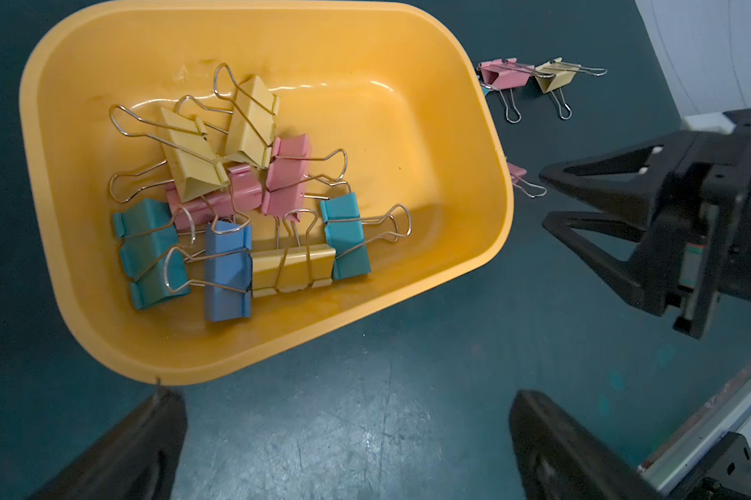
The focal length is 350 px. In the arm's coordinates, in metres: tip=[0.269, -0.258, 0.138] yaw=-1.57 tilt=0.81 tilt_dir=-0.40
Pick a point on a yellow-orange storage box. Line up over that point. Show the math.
Yellow-orange storage box: pixel (368, 117)
Going straight down, the gripper lands at: (266, 357)
Offset right in the picture ~ 0.066 m
Offset up in the picture ~ 0.162 m
Picture right, in the arm's axes = (cos(yaw), sin(yaw)) = (cos(-1.57), sin(-1.57)) = (0.001, -1.000)
Picture up, in the arm's axes = (-sin(yaw), cos(yaw)) = (1.000, 0.001)
Move = offset right * picture right + offset up * picture up = 0.066 * (0.001, -1.000) + 0.162 * (1.000, 0.001) = (0.162, -0.066) m
Goal = tip + move = (0.269, -0.258) + (0.162, -0.066) = (0.431, -0.324) m
Length of the move = sqrt(0.162**2 + (-0.066)**2) = 0.175 m
Lined up to begin with (within 0.02 m)? 0.175 >= 0.02, so no
